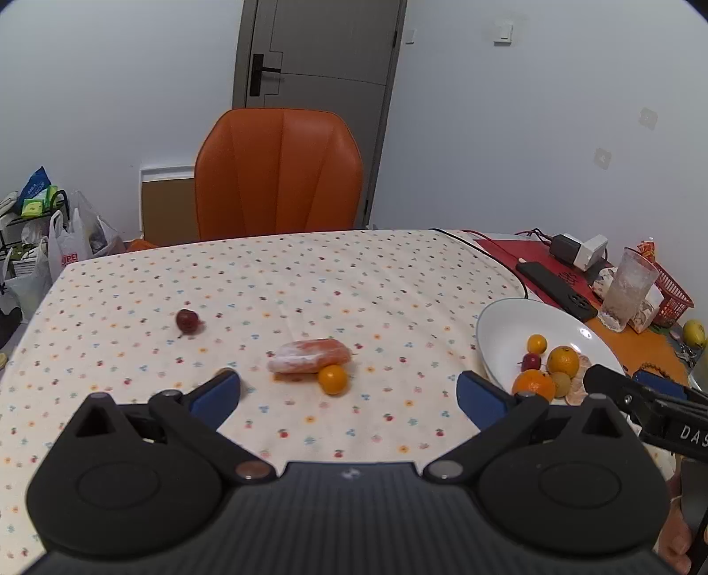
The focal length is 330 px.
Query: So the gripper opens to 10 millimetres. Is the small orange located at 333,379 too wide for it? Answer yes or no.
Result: Yes.
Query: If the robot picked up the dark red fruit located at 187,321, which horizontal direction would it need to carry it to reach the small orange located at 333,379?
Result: Right.
